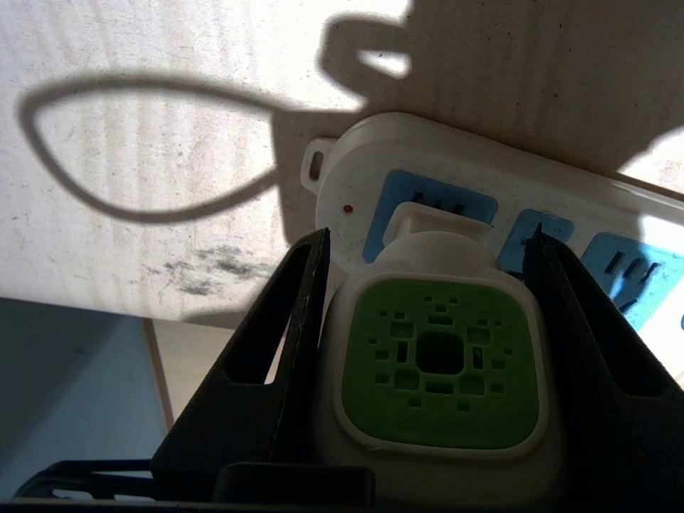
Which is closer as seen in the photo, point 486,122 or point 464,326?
point 464,326

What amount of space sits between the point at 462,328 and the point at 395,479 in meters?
0.03

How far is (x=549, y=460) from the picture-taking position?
0.07m

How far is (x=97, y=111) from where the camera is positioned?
0.582 feet

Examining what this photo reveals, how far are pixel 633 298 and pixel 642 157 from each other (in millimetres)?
50

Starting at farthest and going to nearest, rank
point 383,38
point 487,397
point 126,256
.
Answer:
point 126,256
point 383,38
point 487,397

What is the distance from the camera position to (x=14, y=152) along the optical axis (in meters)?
0.19

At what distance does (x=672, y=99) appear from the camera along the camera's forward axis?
14.3 centimetres

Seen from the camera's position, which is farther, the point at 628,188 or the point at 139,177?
the point at 139,177

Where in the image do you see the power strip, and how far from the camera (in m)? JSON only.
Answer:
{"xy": [651, 313], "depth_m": 0.158}

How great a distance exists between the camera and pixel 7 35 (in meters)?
0.17

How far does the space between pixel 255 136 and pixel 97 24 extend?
0.194ft

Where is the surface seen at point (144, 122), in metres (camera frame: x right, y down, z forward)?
(-0.071, -0.049, 0.177)

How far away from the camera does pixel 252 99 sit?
16.6cm

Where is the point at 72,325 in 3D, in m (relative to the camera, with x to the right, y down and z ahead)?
(-0.610, 0.159, 1.115)

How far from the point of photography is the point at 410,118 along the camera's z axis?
6.14 inches

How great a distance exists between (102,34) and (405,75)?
101 millimetres

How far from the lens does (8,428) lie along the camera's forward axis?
903 millimetres
